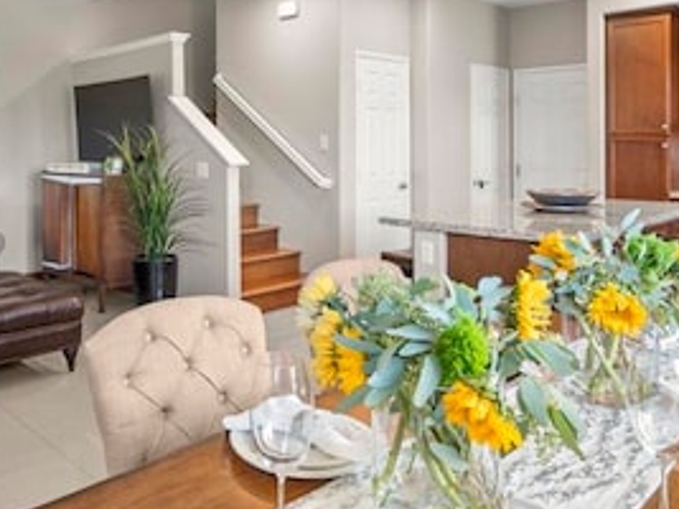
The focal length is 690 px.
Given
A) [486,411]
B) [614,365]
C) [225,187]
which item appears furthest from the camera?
[225,187]

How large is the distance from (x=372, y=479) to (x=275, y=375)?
214 mm

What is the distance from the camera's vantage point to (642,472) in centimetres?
140

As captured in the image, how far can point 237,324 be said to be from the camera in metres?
1.76

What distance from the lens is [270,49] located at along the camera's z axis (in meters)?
6.03

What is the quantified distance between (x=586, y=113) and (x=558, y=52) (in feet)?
2.28

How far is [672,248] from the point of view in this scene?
5.46ft

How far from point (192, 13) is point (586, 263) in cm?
625

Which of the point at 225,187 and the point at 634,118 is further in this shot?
the point at 634,118

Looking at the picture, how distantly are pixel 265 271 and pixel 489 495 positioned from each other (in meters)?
4.61

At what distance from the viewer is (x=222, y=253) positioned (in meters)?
5.10

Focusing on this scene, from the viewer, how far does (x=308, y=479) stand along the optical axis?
1.27 metres

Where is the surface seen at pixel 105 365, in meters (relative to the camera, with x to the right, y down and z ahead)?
(-0.51, 0.23, 1.47)

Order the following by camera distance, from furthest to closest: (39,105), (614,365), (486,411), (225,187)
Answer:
1. (39,105)
2. (225,187)
3. (614,365)
4. (486,411)

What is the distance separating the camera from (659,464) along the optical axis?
128 cm

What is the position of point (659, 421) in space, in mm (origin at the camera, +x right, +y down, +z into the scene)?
(449, 228, 1177)

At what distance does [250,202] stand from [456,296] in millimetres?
5374

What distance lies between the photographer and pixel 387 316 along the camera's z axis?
1041 millimetres

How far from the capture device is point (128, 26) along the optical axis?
710 centimetres

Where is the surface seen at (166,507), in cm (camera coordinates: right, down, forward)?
(-29, 40, 115)

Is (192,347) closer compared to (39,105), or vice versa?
(192,347)

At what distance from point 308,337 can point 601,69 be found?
19.4 ft

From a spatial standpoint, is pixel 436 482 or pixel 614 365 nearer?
pixel 436 482
